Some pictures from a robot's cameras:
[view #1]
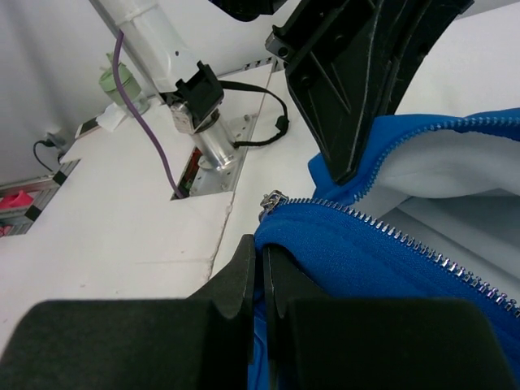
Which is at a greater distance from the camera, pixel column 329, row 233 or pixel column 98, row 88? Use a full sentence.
Between pixel column 329, row 233 and pixel column 98, row 88, the greater distance from the camera belongs to pixel column 98, row 88.
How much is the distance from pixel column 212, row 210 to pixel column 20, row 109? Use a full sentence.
The actual distance between pixel column 212, row 210 and pixel column 20, row 109 is close to 42 in.
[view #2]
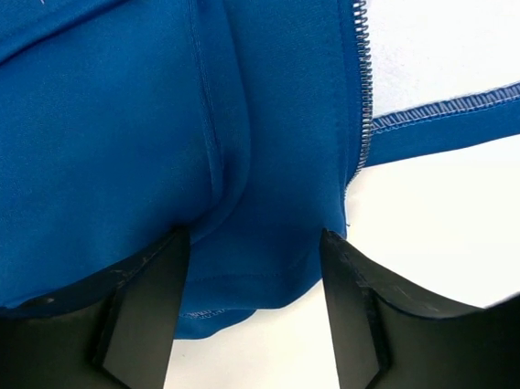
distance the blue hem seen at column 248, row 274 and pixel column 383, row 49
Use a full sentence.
The actual distance between the blue hem seen at column 248, row 274 and pixel column 383, row 49 is close to 5 in.
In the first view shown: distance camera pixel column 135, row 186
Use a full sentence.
The distance from the camera to pixel column 135, row 186 is 26 in.
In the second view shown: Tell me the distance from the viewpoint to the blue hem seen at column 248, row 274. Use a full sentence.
The distance from the camera to the blue hem seen at column 248, row 274 is 7 in.
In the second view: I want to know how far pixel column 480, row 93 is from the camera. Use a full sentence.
The depth of pixel column 480, row 93 is 6 in.
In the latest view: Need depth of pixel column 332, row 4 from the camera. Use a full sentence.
Relative to the camera, pixel column 332, row 4 sits at a depth of 5 in.
